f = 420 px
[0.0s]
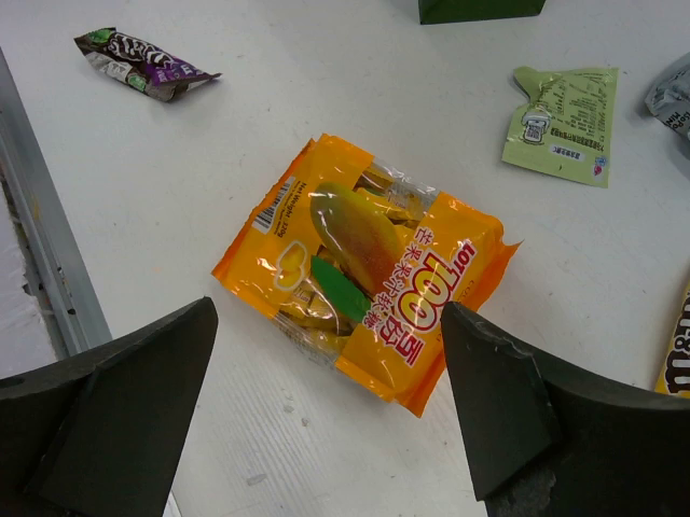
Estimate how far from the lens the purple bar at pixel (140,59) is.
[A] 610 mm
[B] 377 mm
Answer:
[B]
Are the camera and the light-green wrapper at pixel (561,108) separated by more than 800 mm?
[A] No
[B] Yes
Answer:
[A]
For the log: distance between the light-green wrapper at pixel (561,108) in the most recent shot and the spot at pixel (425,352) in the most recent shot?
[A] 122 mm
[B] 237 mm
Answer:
[B]
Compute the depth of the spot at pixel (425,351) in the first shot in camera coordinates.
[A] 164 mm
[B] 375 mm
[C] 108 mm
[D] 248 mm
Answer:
[D]
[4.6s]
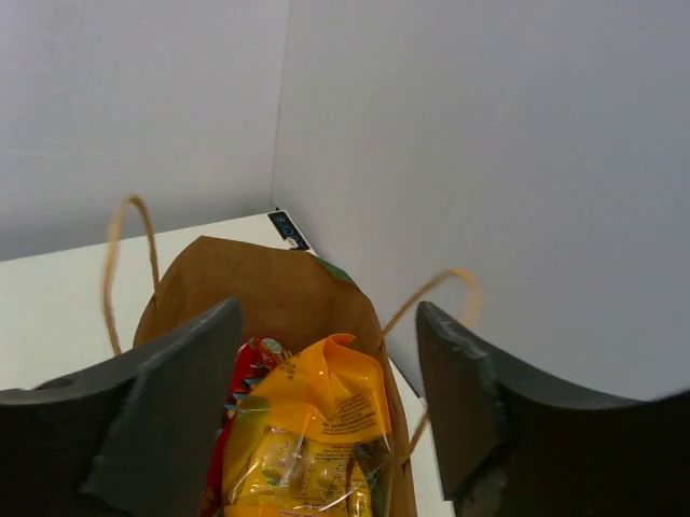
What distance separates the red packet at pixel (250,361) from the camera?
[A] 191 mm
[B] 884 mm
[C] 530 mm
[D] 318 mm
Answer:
[D]
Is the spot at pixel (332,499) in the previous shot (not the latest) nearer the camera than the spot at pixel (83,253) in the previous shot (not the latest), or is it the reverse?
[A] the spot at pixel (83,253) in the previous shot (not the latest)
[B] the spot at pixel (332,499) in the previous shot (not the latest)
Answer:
[B]
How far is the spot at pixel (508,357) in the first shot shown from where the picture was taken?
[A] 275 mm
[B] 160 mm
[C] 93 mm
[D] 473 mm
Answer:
[C]
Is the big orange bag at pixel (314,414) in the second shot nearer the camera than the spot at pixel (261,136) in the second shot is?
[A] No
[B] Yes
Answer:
[B]
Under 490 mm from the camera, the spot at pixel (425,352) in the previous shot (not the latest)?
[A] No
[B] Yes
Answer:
[B]
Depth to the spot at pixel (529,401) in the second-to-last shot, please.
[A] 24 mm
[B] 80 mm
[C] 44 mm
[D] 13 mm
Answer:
[B]
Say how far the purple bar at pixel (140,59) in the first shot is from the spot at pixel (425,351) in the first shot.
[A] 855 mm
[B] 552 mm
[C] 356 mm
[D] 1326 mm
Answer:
[C]
